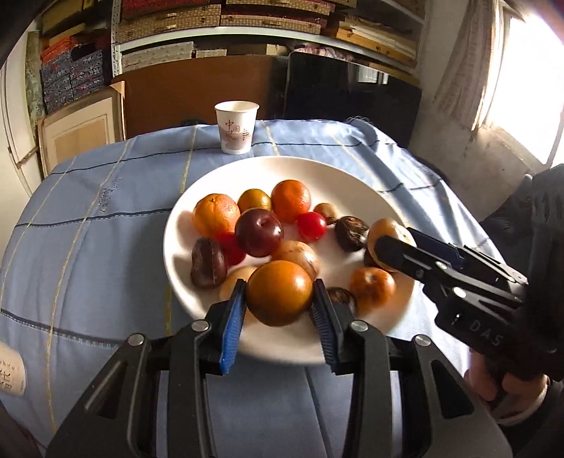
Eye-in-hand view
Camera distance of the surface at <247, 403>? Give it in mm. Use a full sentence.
The surface at <247, 403> is at a depth of 125 mm.
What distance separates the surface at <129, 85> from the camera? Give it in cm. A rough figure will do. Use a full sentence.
The depth of the surface at <129, 85> is 73 cm.
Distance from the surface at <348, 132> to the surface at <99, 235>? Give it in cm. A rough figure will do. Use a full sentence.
The actual distance between the surface at <99, 235> and the surface at <348, 132> is close to 56 cm.
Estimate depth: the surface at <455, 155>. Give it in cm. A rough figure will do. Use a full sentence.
The distance from the camera to the surface at <455, 155> is 102 cm.
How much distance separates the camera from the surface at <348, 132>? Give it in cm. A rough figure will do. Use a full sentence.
The surface at <348, 132> appears at a camera distance of 49 cm.
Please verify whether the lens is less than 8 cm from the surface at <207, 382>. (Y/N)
N
